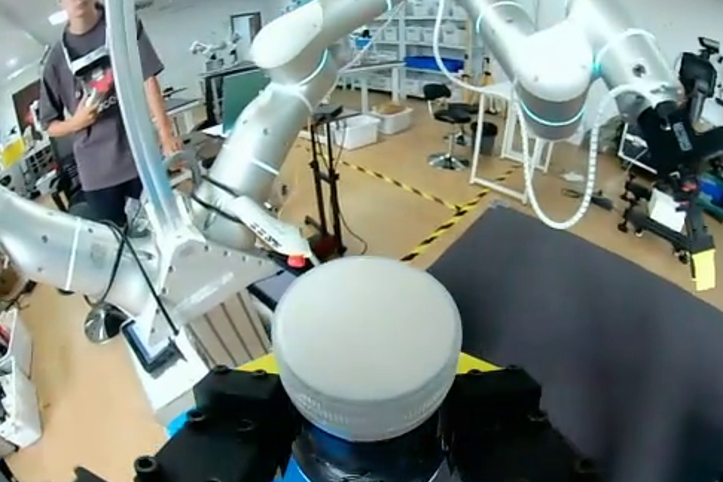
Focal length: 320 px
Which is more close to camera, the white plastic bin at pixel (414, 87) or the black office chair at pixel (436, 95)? black office chair
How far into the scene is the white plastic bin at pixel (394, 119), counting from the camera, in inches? 118.0
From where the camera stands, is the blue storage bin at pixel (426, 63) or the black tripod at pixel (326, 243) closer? black tripod
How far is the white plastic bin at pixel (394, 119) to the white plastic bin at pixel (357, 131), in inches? 19.7
